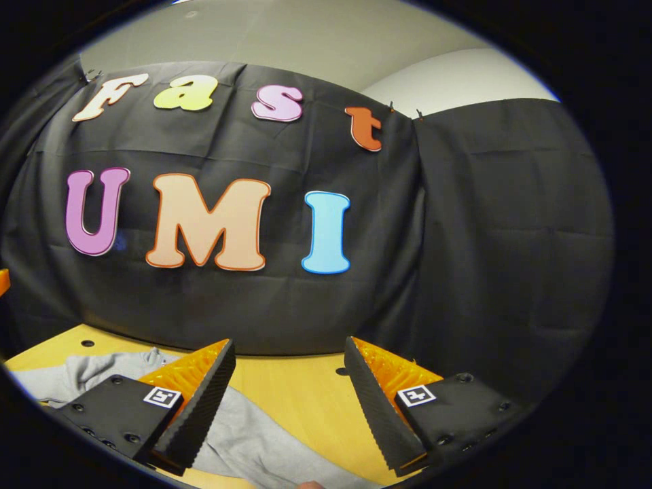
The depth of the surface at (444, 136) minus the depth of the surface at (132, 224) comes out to four hundred sixty-six millimetres.
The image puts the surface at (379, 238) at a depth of eight hundred forty-nine millimetres.
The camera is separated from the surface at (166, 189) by five hundred sixteen millimetres.
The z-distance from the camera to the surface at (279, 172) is seven hundred thirteen millimetres.
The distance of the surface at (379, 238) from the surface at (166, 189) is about seven hundred ninety millimetres.
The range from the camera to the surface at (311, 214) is seven hundred fifty-two millimetres.
